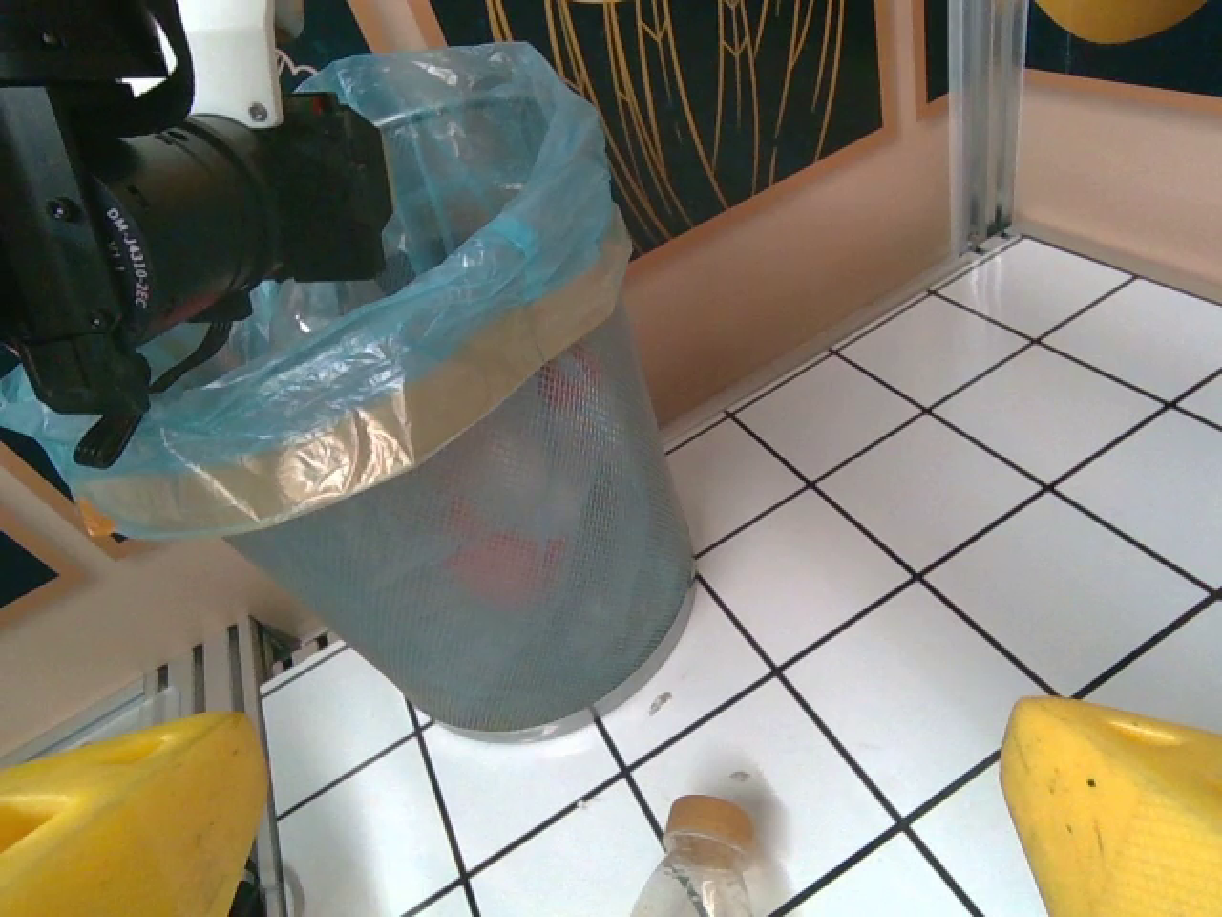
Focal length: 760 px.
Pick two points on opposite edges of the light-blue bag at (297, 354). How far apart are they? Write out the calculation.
True size ≈ 23.3 cm
Opposite edges: (117, 531), (568, 90)
Size in pixels = √((568 − 117)² + (531 − 90)²) = 631 px
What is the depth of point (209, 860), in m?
0.08
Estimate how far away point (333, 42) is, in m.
0.42
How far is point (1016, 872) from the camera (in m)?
0.32
